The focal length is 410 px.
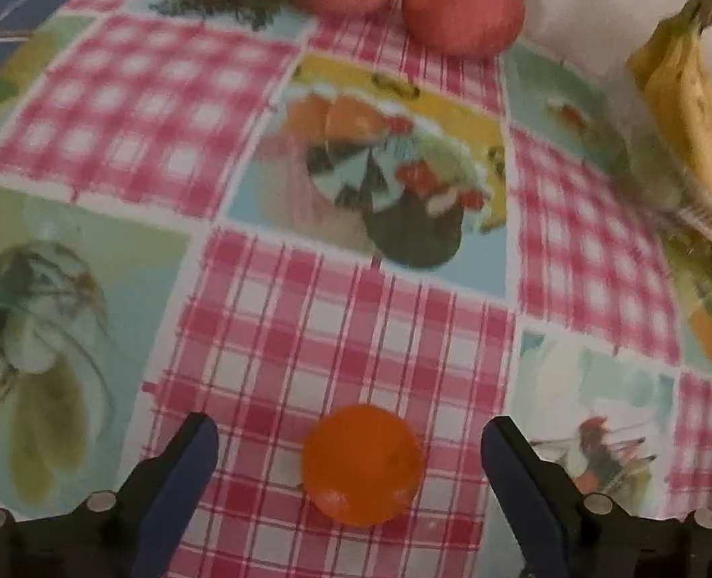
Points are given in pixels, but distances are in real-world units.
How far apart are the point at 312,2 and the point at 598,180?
0.203 metres

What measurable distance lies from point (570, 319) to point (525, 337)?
2.9 cm

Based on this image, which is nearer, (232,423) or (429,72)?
(232,423)

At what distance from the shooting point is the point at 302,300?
0.459ft

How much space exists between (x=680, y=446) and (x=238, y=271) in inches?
9.37

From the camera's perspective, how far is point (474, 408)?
0.142m

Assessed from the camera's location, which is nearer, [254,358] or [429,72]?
[254,358]

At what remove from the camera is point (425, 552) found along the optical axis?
0.389 ft

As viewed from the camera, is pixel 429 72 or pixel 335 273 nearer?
pixel 335 273

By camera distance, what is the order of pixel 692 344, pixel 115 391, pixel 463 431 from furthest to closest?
pixel 692 344 > pixel 463 431 > pixel 115 391

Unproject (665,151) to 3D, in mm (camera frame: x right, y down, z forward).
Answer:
(174, -79, 174)

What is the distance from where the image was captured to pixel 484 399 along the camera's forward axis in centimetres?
14.4

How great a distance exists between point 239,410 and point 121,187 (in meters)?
0.096

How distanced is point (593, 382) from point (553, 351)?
0.090ft

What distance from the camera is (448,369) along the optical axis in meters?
0.144

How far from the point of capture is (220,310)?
0.132m

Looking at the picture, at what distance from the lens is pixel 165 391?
0.388ft

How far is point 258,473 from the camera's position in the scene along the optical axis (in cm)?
11.7

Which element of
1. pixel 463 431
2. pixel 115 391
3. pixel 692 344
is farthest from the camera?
pixel 692 344

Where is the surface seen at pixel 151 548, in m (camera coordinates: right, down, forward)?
(-0.039, 0.050, 0.061)

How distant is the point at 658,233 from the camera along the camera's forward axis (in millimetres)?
218

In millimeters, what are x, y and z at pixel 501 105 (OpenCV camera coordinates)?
(88, -111, 220)

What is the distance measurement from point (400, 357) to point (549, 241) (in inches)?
3.79
